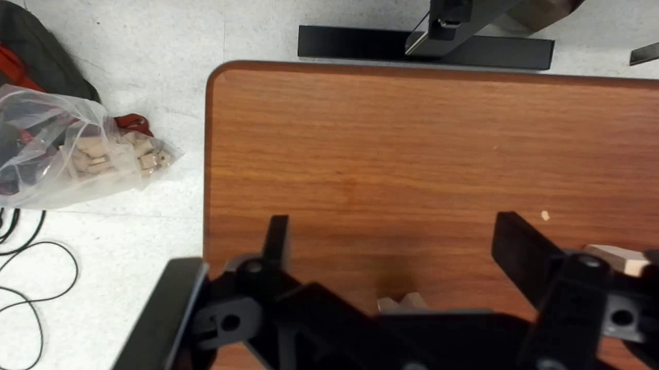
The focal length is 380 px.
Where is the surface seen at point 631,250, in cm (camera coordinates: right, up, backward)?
(17.0, -3.6, -21.2)

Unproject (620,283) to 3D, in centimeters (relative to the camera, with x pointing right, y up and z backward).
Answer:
(8.9, -3.0, -11.6)

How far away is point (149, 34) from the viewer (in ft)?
3.068

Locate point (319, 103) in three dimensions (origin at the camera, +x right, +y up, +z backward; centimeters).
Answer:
(-0.5, 4.5, -20.4)

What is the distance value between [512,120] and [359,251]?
11.0 cm

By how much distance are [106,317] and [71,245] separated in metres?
0.215

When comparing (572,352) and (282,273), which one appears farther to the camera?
(282,273)

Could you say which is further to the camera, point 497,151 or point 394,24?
point 394,24

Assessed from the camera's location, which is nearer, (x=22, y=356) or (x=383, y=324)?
(x=383, y=324)

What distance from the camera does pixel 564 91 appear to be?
203 mm

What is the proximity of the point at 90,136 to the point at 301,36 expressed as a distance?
1.698 feet

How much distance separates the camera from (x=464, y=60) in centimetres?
92.3

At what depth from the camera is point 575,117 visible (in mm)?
205

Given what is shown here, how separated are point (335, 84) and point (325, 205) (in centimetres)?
6.6

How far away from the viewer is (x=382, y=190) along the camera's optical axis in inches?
8.23

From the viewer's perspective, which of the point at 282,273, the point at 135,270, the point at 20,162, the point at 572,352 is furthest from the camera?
the point at 135,270

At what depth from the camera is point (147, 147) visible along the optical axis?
91.1 centimetres

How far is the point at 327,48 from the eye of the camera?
0.923 meters

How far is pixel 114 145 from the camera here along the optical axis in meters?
0.815

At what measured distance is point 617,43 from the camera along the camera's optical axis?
0.959m

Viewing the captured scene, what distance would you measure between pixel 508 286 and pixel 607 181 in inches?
3.11

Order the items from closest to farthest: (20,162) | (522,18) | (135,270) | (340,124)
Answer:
(340,124)
(20,162)
(522,18)
(135,270)

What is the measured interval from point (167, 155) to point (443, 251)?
0.876m
